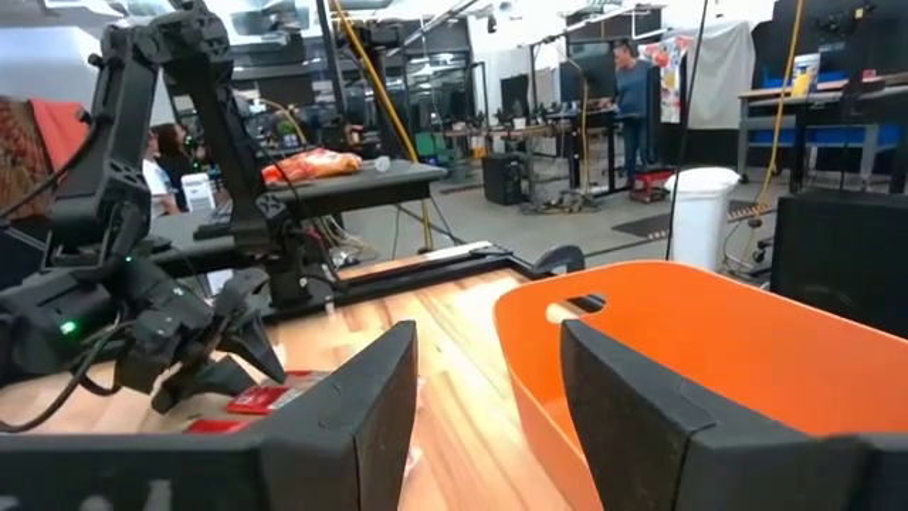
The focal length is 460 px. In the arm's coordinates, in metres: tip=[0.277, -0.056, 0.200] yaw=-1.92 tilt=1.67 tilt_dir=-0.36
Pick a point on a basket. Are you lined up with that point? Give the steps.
Basket: pixel (681, 354)
Spot straight below the gripper: below the picture
Error right in the picture: about 0.178 m
Error up in the picture: about 0.271 m
Picture right, in the arm's axes = (cos(yaw), sin(yaw)) = (cos(-1.92), sin(-1.92)) = (-0.342, -0.940)
Picture up, in the arm's axes = (-sin(yaw), cos(yaw)) = (0.940, -0.342)
Move = error right * picture right + error up * picture up = 0.178 * (-0.342, -0.940) + 0.271 * (0.940, -0.342) = (0.194, -0.260) m
Goal = tip + move = (0.277, -0.056) + (0.194, -0.260) = (0.471, -0.316) m
Length of the move = sqrt(0.194^2 + (-0.260)^2) = 0.324 m
Lined up (within 0.02 m)? 0.324 >= 0.02, so no
